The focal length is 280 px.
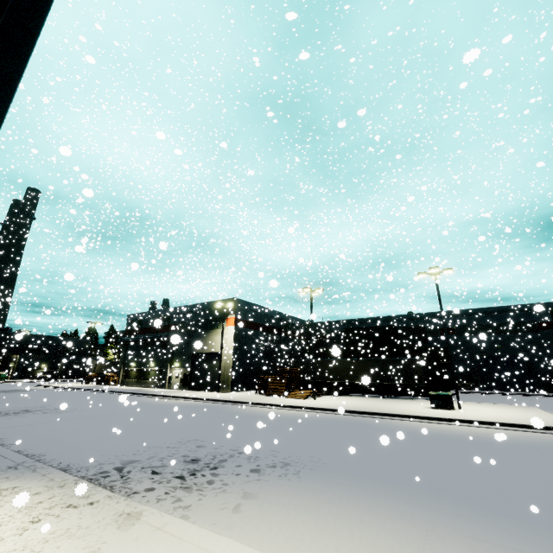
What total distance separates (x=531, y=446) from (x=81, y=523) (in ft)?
48.2

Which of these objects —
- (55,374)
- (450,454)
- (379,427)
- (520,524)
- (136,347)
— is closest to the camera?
(520,524)

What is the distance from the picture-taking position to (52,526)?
14.9ft

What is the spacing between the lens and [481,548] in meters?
4.51

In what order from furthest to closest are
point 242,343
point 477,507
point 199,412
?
point 242,343, point 199,412, point 477,507

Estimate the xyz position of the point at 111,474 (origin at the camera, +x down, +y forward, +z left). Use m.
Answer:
(5.38, 7.51, 4.47)

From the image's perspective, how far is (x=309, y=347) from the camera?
1966 inches

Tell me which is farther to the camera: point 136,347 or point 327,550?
point 136,347

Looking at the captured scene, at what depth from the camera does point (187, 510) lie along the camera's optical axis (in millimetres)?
5664

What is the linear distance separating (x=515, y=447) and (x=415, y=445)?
148 inches

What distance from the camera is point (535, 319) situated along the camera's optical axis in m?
35.7

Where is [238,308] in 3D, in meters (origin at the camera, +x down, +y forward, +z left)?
(4.02, 34.31, 4.77)

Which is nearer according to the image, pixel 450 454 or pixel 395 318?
pixel 450 454

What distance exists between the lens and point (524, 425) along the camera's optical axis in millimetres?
13617

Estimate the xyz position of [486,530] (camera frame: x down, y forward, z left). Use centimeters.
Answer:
(460, 502, -380)

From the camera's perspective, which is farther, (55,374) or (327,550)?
(55,374)

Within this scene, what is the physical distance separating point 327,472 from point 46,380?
70359mm

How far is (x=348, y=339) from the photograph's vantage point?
36719 mm

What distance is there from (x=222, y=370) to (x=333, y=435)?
22417mm

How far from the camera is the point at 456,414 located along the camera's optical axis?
16.7m

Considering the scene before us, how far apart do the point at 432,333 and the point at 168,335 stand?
38.3m

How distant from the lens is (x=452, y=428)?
14.0 m

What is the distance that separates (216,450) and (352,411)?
36.3ft
